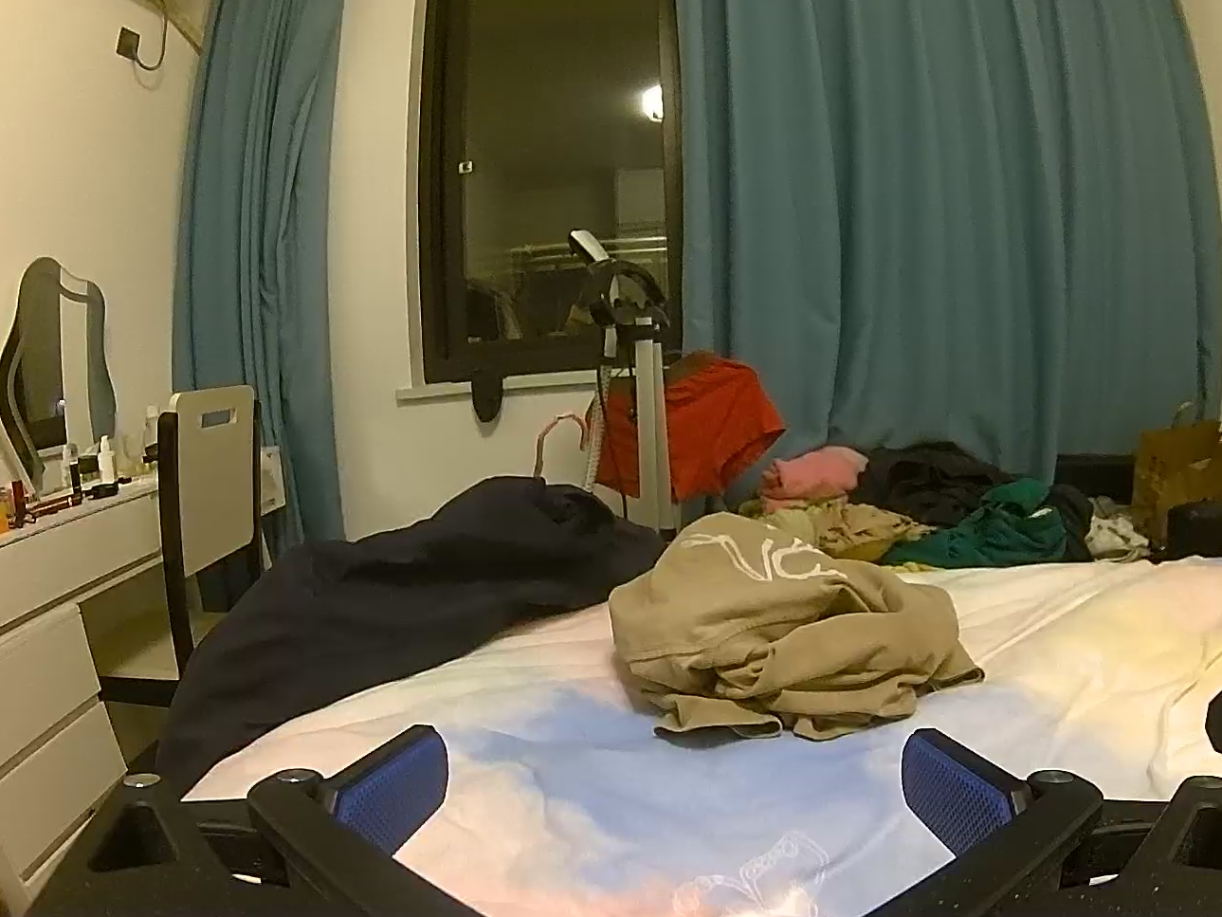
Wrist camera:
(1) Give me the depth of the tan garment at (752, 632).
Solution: 495 mm
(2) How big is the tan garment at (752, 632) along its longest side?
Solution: 267 mm
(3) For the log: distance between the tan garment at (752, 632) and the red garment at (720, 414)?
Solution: 945 mm
